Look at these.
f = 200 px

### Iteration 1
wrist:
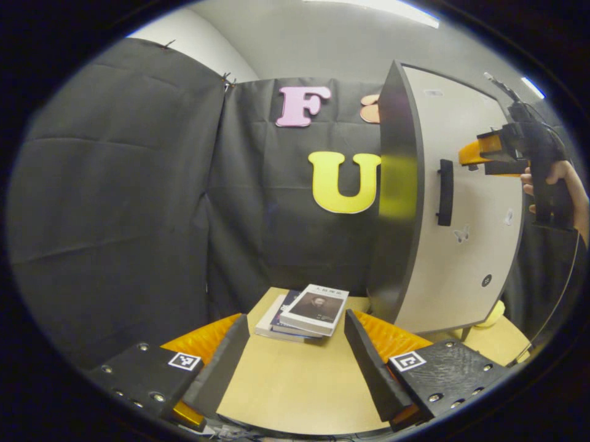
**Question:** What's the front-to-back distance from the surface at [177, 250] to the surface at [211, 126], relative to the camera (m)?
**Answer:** 0.127 meters.

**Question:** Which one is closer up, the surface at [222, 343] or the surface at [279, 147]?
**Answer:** The surface at [222, 343].

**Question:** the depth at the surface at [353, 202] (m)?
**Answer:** 0.828 meters.

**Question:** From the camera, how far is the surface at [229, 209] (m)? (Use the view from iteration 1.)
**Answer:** 0.907 meters.


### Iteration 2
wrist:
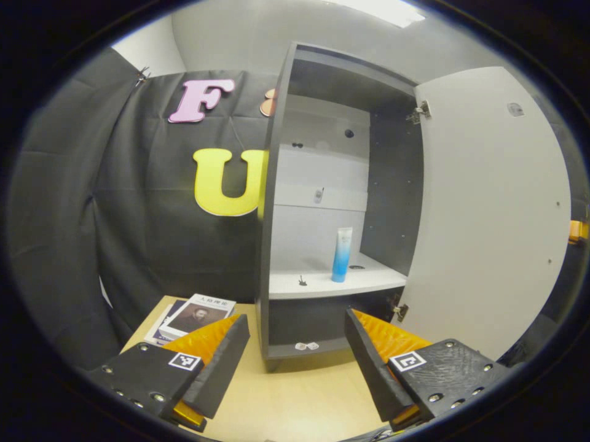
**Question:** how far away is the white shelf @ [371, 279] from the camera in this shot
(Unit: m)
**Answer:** 0.427 meters.


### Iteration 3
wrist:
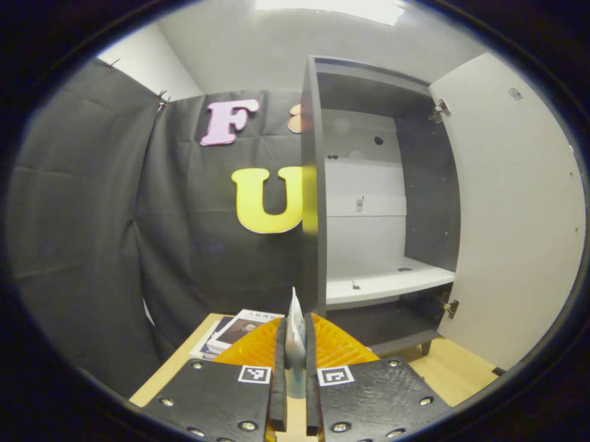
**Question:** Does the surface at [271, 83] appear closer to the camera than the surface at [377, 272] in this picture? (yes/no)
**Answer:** No.

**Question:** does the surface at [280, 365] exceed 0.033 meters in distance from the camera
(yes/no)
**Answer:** Yes.

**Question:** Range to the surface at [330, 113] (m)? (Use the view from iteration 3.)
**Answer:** 0.629 meters.

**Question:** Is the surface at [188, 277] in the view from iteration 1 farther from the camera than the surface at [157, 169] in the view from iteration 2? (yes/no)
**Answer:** Yes.

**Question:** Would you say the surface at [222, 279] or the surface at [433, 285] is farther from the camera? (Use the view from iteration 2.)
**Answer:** The surface at [222, 279].

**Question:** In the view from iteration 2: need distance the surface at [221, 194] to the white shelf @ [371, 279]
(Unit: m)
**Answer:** 0.636 meters.

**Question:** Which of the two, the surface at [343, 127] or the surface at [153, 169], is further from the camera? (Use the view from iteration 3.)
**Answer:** The surface at [153, 169].

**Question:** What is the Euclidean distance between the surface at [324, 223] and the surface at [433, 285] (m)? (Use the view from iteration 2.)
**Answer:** 0.407 meters.

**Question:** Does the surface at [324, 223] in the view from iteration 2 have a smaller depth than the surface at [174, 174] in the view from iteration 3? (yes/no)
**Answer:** Yes.

